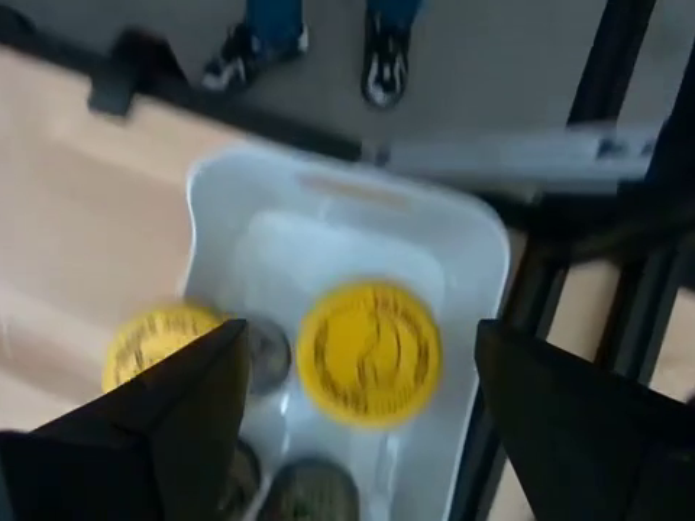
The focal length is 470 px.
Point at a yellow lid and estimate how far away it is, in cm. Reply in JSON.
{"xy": [368, 345], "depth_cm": 15.5}
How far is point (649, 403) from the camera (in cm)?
6.6
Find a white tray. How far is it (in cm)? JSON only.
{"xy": [310, 223], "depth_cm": 27.0}
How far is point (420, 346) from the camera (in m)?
0.155
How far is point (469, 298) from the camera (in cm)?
22.1
